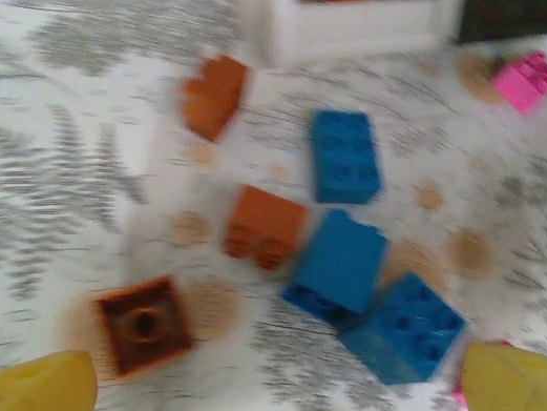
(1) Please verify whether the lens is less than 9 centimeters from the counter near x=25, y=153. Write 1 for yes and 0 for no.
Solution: 0
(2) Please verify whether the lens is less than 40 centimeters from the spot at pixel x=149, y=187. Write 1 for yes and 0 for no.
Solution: 1
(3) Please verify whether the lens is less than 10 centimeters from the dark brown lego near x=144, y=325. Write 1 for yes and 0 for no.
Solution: 0
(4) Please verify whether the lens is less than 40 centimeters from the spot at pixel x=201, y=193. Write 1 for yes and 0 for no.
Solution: 1
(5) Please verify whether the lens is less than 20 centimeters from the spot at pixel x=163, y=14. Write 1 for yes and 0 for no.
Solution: 0
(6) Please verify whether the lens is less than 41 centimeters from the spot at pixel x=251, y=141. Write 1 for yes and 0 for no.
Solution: 1
